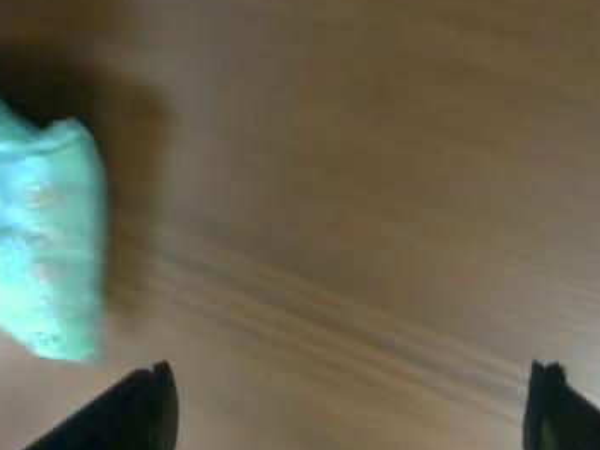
Of the spot at pixel (496, 300) and the spot at pixel (364, 377), the one with the larger depth is the spot at pixel (364, 377).
The scene depth at the spot at pixel (496, 363) is 21.6cm.
Seen from the camera, the spot at pixel (359, 0) lies at a depth of 18.5cm.
From the lens, the spot at pixel (265, 151) is about 22.0cm away.
